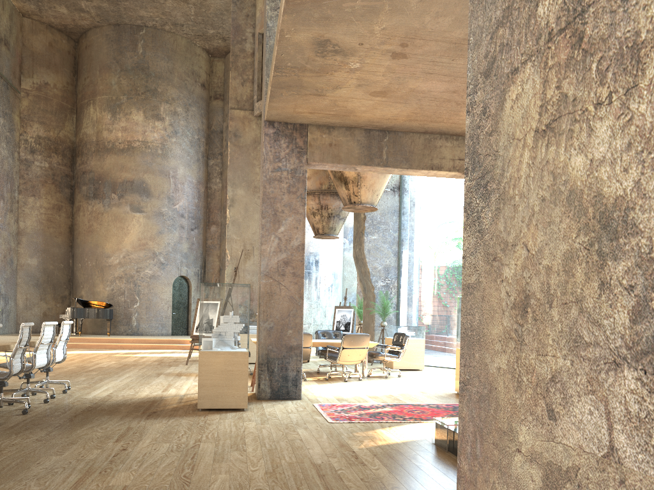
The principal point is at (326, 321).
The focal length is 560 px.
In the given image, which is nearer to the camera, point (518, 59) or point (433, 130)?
point (518, 59)

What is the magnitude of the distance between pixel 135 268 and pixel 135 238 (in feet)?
3.49

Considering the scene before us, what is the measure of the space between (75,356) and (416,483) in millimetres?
12552

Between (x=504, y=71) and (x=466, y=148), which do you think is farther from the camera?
(x=466, y=148)

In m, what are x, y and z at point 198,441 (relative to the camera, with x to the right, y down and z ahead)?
(-1.18, 1.10, 5.14)

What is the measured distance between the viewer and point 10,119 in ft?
62.4

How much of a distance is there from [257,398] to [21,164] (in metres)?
17.0

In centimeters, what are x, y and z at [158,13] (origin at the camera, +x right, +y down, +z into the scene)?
(-585, -1065, 1945)

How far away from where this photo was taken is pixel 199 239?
867 inches

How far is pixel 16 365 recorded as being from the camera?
6.38 metres

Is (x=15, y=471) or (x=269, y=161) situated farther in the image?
(x=269, y=161)

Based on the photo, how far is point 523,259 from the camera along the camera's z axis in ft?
3.29

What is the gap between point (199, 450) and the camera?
189 inches

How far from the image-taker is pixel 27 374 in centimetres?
712

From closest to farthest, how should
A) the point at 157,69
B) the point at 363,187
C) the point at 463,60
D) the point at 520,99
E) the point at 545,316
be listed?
the point at 545,316 < the point at 520,99 < the point at 463,60 < the point at 363,187 < the point at 157,69

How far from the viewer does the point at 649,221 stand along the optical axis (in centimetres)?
70

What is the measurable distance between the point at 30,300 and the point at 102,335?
313 cm

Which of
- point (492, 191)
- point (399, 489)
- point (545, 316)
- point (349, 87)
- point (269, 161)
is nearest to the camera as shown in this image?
point (545, 316)

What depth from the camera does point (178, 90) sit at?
20951 mm

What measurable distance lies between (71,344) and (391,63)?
15031 millimetres

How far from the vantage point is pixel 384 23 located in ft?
16.8

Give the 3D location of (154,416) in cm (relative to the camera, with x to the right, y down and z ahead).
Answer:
(-195, 108, 632)

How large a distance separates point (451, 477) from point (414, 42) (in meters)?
4.07
